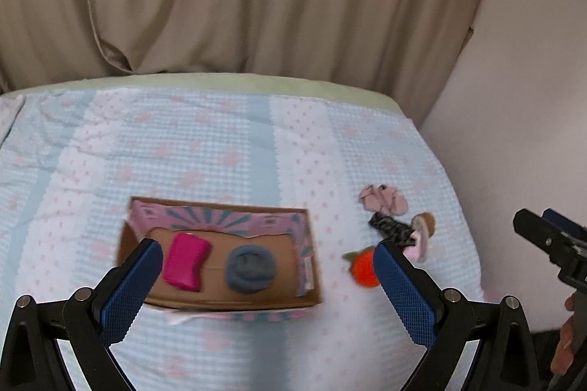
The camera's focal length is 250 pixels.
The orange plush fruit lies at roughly 421 mm from the camera.
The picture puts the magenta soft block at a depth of 396 mm.
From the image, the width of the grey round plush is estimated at 84 mm.
